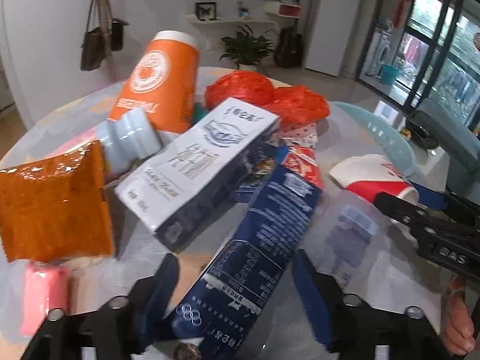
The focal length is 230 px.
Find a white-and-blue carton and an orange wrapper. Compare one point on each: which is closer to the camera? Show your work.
White-and-blue carton: at (195, 161), depth ≈ 15.3 cm
Orange wrapper: at (49, 209), depth ≈ 11.3 cm
Comparison: 11.3 < 15.3
Closer to the camera: orange wrapper
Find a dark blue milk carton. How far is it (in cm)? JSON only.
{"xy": [255, 251], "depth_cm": 12.3}
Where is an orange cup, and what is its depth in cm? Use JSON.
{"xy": [158, 82], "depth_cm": 17.0}
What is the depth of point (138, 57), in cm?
134.6
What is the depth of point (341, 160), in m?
0.24
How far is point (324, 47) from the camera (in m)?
2.09
